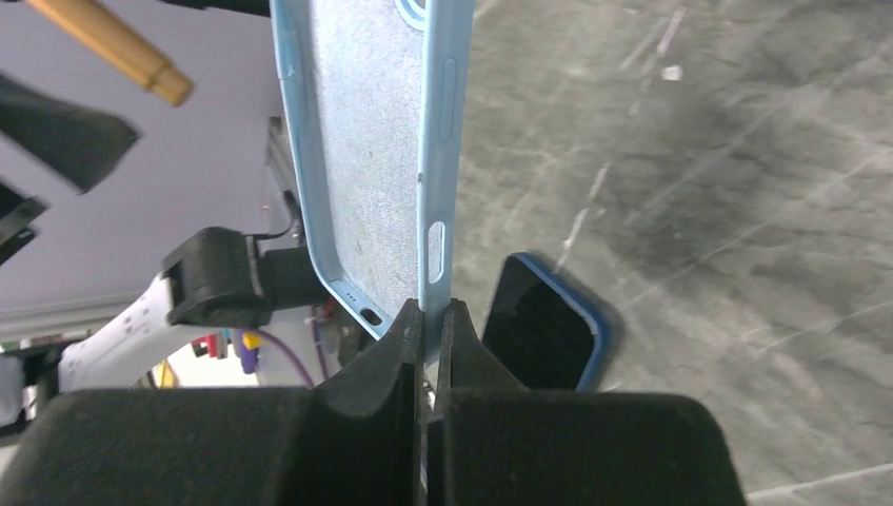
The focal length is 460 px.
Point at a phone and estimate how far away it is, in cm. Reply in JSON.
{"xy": [547, 332], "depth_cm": 22.5}
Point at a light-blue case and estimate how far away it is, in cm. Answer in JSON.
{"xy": [370, 53], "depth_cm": 12.9}
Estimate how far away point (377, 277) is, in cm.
17.1
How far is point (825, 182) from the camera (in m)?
0.135
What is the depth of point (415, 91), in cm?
12.0
